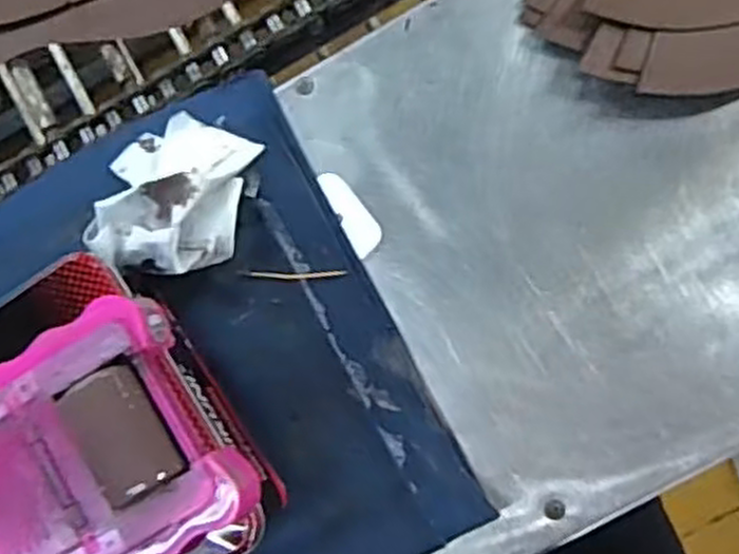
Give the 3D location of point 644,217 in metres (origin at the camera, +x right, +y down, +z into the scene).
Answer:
(0.148, -0.031, 0.469)

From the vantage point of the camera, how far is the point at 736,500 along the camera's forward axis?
1186 mm

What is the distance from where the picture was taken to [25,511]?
32.7 cm

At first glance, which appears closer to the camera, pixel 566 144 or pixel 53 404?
pixel 53 404

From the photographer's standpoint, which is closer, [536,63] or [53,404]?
[53,404]

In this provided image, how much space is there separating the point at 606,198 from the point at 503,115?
7.3 cm

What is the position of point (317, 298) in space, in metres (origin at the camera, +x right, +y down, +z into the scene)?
(-0.030, 0.012, 0.465)

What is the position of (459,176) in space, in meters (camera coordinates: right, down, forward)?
(0.050, -0.056, 0.475)

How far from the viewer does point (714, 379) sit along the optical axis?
453 mm

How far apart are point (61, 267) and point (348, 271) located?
0.16 meters

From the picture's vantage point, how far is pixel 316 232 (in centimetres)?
47.0

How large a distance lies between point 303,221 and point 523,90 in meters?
0.14

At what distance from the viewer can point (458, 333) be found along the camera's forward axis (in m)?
0.46

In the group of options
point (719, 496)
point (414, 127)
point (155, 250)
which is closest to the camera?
point (155, 250)

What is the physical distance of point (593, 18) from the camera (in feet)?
1.53

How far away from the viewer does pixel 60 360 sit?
13.33 inches

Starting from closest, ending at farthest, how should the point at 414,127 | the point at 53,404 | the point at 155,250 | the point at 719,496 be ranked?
the point at 53,404, the point at 155,250, the point at 414,127, the point at 719,496

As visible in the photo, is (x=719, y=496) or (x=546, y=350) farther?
(x=719, y=496)

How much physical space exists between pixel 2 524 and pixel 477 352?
0.26m

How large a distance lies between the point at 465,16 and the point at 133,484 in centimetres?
31.9

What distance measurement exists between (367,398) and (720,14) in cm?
27.5

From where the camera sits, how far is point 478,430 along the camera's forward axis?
1.504 feet

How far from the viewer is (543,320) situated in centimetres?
46.4
